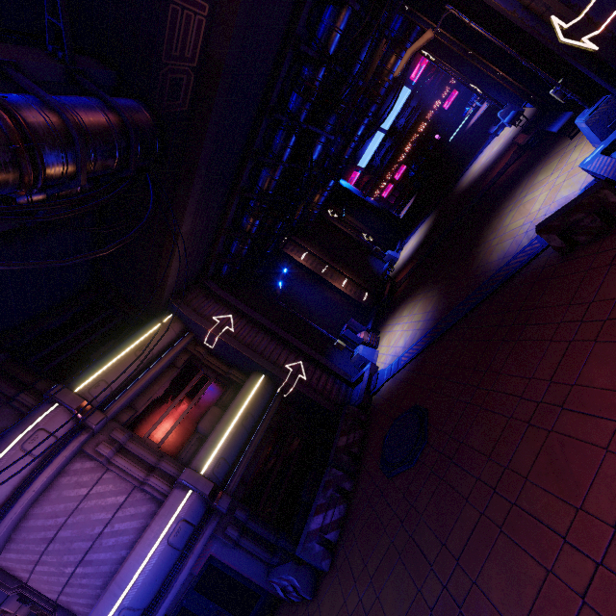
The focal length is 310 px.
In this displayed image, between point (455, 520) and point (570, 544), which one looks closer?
point (570, 544)

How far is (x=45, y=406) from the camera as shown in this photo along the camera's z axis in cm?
895

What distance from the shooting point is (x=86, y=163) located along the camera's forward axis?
22.7 feet

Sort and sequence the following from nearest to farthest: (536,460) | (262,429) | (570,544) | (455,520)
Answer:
(570,544) < (536,460) < (455,520) < (262,429)

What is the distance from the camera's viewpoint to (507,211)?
38.8 ft

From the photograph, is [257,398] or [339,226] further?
[339,226]

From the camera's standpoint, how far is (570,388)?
5238 mm

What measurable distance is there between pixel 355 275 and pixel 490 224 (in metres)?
11.3

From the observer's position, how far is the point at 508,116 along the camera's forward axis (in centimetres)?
1745

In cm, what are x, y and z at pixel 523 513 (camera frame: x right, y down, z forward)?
(329, 314, 471)

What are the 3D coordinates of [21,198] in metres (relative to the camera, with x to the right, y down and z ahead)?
(-6.72, -2.56, 7.23)

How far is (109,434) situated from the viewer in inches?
387

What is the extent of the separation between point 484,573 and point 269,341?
11.0 m

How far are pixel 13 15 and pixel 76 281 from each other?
827 cm

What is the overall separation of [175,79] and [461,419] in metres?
11.0

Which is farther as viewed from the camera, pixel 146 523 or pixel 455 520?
pixel 146 523

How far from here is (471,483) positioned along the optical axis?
587 centimetres

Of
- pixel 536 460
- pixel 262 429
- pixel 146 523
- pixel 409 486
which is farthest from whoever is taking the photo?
pixel 262 429

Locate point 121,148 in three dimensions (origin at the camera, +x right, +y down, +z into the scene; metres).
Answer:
(-4.72, -4.03, 7.80)

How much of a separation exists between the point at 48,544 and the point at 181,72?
43.3ft

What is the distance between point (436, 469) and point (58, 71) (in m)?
12.6

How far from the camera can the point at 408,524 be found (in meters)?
6.69

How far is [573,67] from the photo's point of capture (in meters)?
10.3
